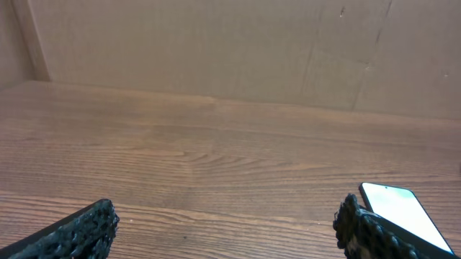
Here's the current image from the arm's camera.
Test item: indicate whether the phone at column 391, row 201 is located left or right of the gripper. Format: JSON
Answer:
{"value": "right"}
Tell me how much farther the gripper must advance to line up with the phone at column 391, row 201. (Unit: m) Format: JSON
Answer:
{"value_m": 0.178}
